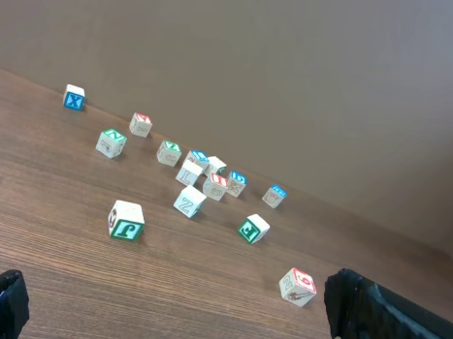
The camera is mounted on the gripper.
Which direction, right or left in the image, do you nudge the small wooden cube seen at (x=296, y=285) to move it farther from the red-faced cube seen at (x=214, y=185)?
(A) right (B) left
(A)

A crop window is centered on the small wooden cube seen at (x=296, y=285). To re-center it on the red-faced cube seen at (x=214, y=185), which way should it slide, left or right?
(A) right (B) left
(B)

